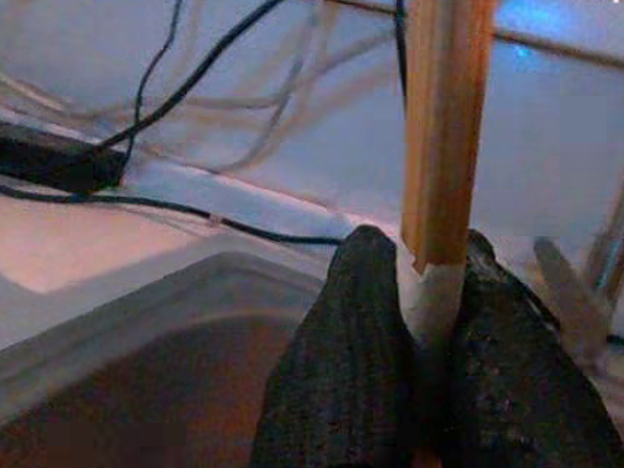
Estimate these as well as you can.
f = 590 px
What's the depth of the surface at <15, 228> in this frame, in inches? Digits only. 16.3
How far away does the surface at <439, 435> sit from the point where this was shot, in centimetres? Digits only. 7.5
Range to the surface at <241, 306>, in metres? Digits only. 0.374
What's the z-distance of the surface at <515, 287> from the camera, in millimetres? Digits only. 76
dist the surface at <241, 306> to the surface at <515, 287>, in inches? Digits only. 12.1
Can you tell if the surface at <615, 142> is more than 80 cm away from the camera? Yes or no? No
